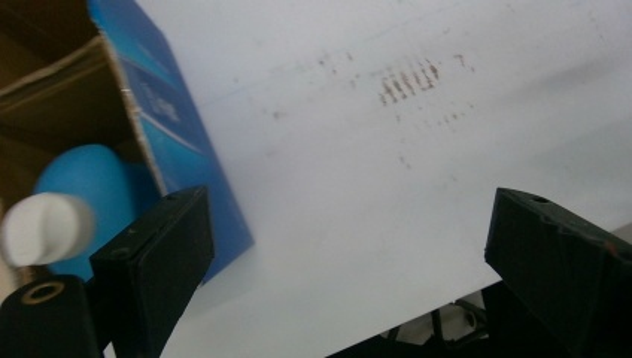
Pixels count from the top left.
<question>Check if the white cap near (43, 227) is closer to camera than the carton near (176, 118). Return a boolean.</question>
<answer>true</answer>
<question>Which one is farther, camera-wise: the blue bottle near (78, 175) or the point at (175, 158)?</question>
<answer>the point at (175, 158)</answer>
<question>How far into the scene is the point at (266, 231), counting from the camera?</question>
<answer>34.5 cm</answer>
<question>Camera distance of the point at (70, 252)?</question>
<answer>15.2 cm</answer>
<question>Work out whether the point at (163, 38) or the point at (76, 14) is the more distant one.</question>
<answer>the point at (163, 38)</answer>
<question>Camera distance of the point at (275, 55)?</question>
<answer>35.1 cm</answer>
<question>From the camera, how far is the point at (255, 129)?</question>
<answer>34.7 cm</answer>
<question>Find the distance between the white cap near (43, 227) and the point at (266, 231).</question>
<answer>21.7 cm</answer>
